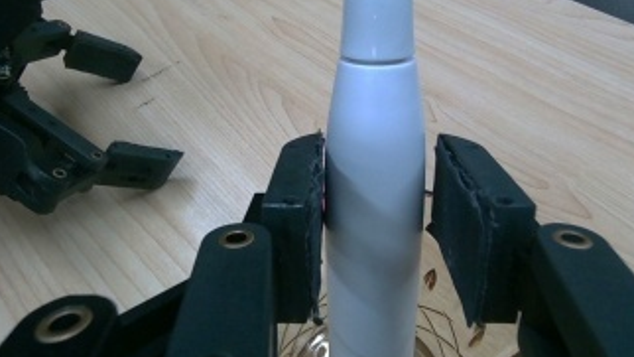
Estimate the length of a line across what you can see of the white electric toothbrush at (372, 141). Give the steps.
Physical size ~ 2.0 cm
Endpoints: (327, 141), (424, 142)
Size in pixels = sqrt((424 - 327)**2 + (142 - 141)**2) = 97 px
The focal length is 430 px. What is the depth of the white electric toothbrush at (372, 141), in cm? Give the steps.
Distance = focal length * physical size / size in pixels = 430 * 2.0 / 97 = 8.9 cm
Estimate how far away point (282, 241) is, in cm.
7.4
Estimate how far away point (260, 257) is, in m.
0.064
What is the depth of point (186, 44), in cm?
31.7
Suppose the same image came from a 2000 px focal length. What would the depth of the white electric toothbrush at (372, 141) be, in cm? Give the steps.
Distance = focal length * physical size / size in pixels = 2000 * 2.0 / 97 = 41.2 cm
